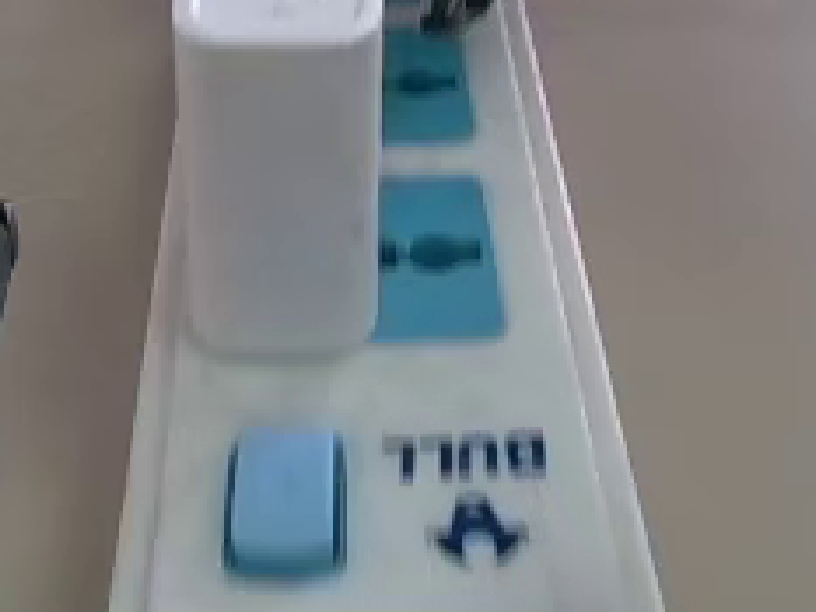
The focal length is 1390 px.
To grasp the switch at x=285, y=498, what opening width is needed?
13 mm

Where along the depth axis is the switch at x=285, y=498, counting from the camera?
150 mm.

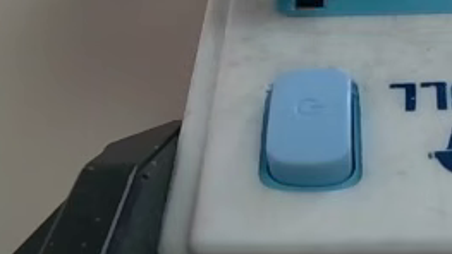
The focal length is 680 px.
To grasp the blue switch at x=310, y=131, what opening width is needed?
12 mm

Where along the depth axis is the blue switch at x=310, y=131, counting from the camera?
87 mm.

